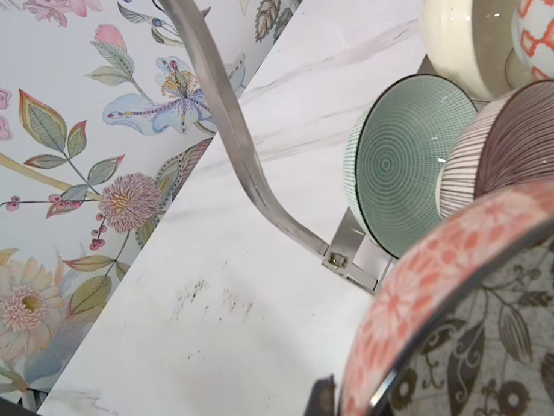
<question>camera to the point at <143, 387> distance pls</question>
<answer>~48.6 cm</answer>
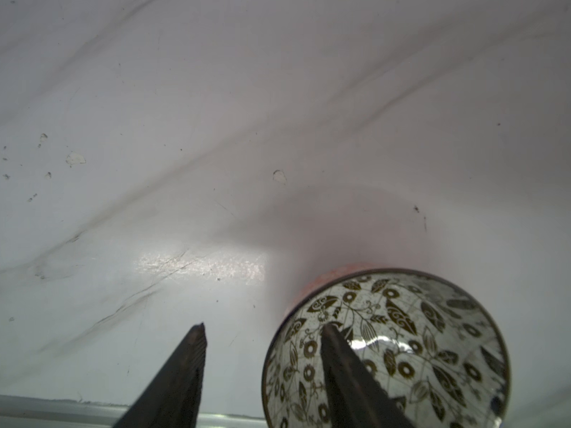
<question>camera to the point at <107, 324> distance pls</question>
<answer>~16.9 cm</answer>
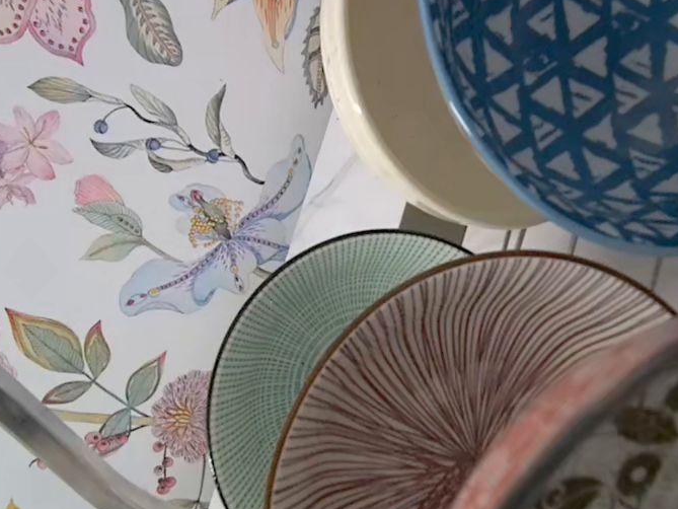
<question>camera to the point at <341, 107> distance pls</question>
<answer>~21.0 cm</answer>
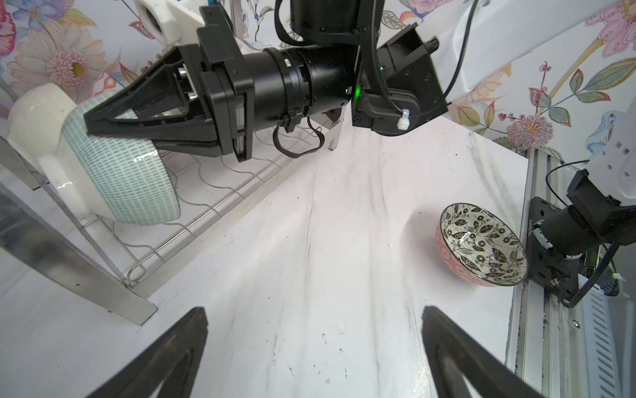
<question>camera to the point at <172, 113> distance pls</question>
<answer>~19.0 cm</answer>
